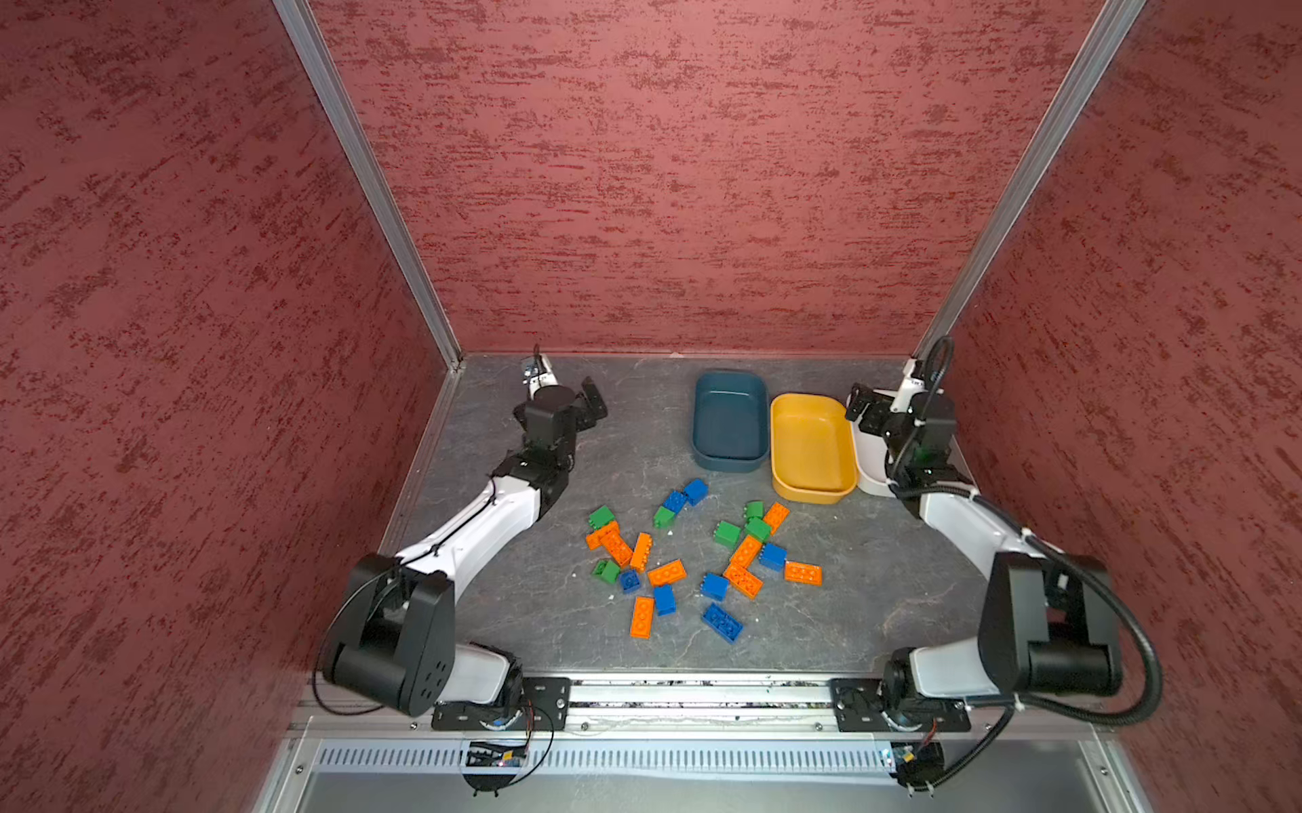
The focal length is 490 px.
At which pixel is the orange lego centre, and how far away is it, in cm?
(660, 577), 88.3 cm
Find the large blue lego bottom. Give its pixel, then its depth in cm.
(715, 616), 84.6 cm
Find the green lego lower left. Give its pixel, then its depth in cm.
(607, 568), 87.0 cm
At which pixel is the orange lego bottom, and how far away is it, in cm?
(642, 612), 84.3 cm
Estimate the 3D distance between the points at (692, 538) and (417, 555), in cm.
56.1
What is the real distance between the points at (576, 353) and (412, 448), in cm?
44.3
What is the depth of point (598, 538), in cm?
91.5
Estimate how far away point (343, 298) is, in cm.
86.0
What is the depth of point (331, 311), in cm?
82.5
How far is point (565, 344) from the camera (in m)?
1.26
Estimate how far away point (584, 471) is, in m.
1.03
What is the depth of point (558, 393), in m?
0.68
